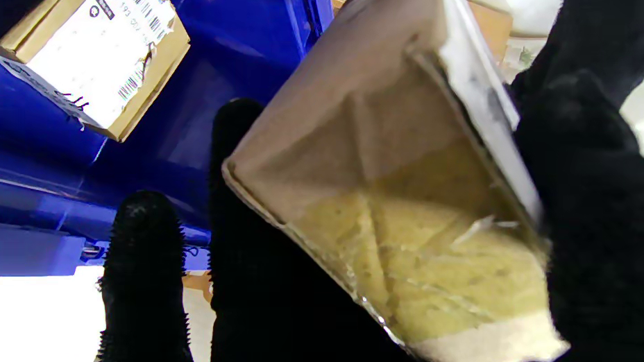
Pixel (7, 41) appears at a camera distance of 20.6 cm.
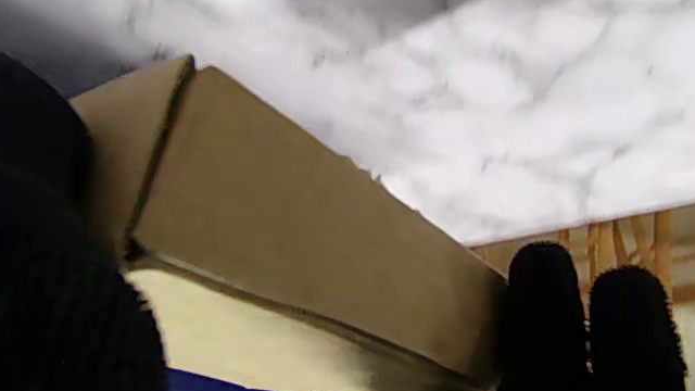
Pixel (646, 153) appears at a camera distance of 31.1 cm.
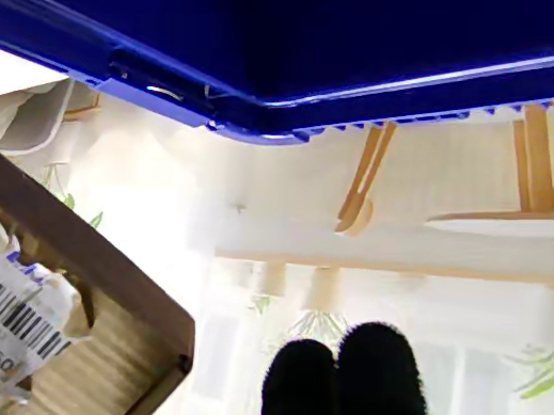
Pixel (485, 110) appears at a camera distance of 25.8 cm.
